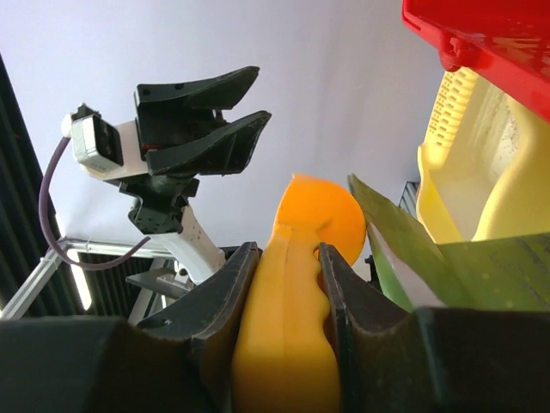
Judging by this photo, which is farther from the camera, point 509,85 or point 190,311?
point 509,85

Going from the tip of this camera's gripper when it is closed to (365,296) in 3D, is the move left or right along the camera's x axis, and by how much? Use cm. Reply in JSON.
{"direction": "right", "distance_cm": 2.3}

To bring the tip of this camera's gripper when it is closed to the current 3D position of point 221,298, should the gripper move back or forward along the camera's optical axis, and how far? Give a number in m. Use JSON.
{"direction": "back", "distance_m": 0.063}

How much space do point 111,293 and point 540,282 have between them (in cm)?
370.1

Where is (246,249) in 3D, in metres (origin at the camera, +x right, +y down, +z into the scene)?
(-0.010, 0.015, 0.127)

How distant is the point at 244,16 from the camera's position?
2.369ft

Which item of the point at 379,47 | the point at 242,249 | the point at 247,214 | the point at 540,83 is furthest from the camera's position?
the point at 247,214

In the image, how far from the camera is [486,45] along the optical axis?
0.705 ft

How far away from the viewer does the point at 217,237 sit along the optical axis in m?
1.069

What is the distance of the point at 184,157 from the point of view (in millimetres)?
347

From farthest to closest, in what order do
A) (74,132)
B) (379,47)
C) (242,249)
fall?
1. (379,47)
2. (74,132)
3. (242,249)

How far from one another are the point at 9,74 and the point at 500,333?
1025mm

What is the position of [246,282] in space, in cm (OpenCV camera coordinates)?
(-0.8, 2.1, 10.3)

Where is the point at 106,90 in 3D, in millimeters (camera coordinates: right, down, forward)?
(-371, -256, 822)

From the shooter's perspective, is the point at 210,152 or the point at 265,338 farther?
the point at 210,152

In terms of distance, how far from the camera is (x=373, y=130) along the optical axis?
85.2 centimetres

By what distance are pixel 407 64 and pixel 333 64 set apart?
15.4cm

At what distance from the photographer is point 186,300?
87mm

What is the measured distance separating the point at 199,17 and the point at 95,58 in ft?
0.801

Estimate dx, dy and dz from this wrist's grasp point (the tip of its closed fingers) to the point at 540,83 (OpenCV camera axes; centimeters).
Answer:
(11.7, -7.1, 0.6)

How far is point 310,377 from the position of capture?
7.4cm

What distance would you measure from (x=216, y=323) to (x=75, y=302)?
3.668m

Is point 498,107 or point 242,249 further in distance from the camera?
point 498,107

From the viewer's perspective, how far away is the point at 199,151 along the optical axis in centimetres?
34.6

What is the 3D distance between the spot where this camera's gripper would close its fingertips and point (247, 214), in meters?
0.864

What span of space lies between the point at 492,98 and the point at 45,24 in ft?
2.780

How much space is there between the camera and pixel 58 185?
0.974m
